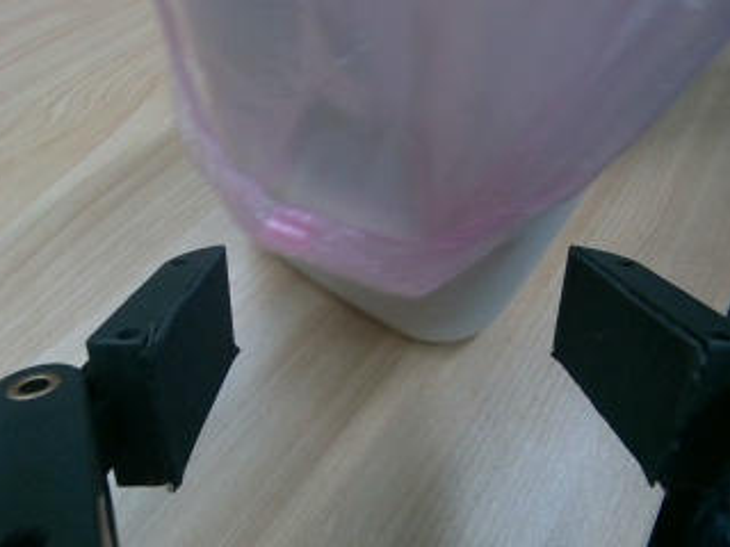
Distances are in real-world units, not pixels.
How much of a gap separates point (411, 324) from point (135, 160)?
0.451ft

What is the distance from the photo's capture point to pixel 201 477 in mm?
135

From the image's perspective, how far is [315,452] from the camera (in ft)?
0.46

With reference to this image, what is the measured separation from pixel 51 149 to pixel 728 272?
10.88 inches

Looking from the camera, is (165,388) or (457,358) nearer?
(165,388)

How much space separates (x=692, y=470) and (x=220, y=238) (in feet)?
0.51

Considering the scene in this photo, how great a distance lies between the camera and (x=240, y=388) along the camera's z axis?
0.15 m

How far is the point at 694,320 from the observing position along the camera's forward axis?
2.99 inches

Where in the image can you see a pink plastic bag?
(420,137)

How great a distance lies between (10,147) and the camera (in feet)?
0.68

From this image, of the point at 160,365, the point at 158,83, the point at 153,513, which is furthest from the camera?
the point at 158,83

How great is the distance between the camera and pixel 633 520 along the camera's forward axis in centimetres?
13.3

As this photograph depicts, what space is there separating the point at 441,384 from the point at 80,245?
0.14m

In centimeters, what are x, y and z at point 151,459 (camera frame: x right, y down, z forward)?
(-3.2, 2.8, 7.3)

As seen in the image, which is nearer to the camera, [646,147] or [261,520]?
[261,520]

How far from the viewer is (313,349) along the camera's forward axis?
0.16 m

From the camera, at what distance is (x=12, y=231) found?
0.18 metres

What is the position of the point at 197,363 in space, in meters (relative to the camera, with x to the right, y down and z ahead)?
(-0.030, 0.016, 0.086)
